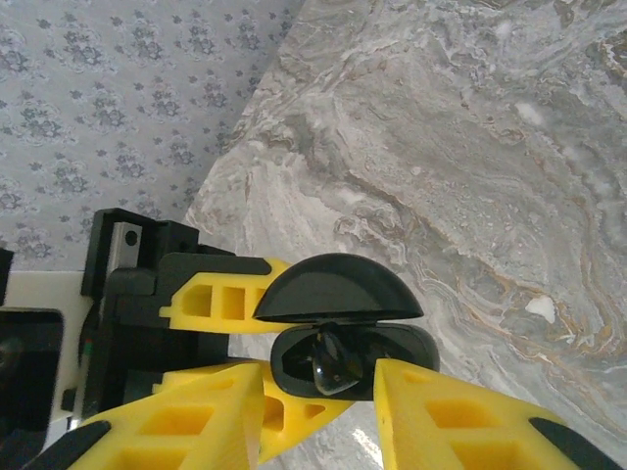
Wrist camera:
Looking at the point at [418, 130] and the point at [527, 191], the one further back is the point at [418, 130].
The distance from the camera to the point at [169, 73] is 599 millimetres.
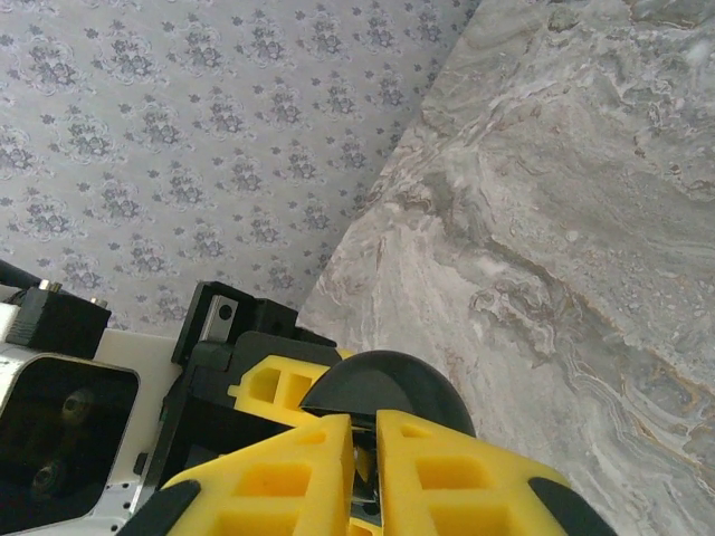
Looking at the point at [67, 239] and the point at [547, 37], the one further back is the point at [67, 239].
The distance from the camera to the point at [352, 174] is 714 millimetres.
